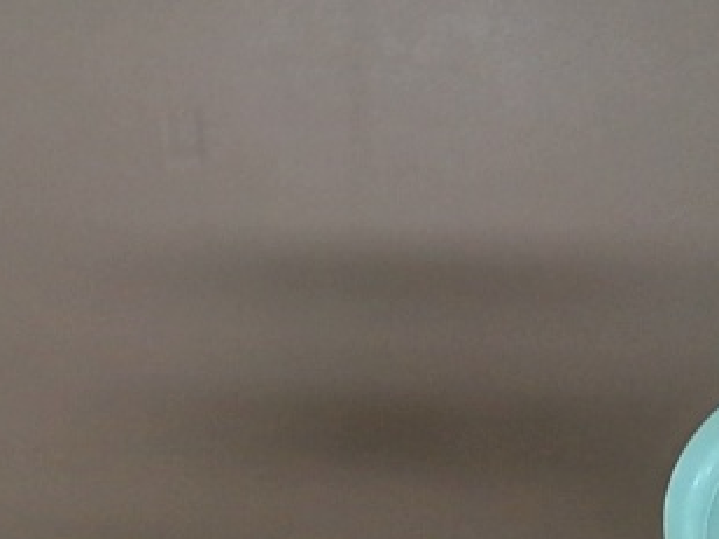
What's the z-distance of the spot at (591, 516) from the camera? Roughly 518mm.
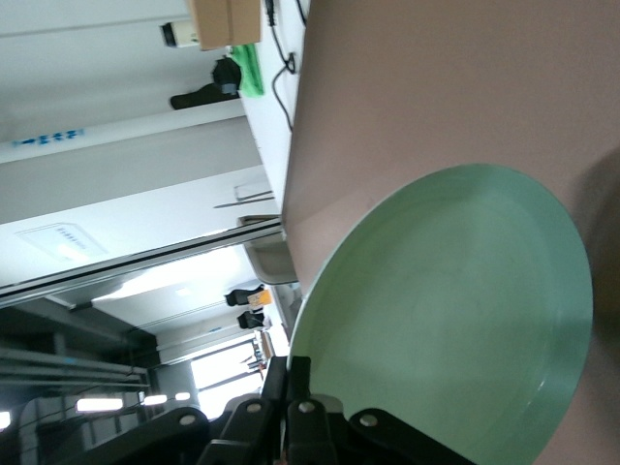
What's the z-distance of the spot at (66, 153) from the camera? Roughly 2192mm.
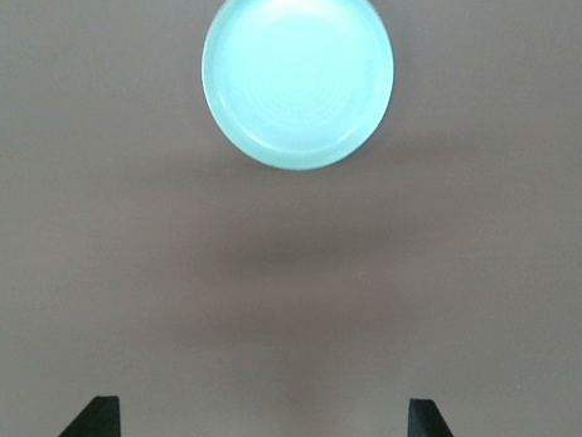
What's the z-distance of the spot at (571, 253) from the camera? Roughly 533mm.
